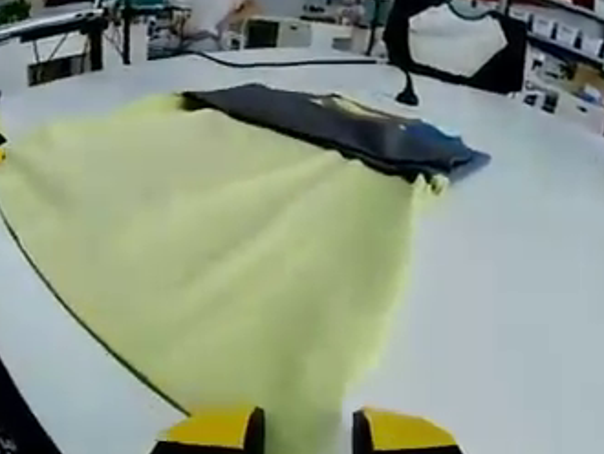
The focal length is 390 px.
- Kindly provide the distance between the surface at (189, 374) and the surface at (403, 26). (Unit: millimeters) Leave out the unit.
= 1261
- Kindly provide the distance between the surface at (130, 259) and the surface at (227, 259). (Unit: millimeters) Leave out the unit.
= 51
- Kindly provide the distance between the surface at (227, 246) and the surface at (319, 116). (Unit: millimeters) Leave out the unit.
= 260
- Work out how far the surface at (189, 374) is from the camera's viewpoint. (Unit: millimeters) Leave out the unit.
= 133
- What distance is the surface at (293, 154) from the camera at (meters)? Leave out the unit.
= 0.324
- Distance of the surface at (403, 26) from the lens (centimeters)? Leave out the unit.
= 110.8
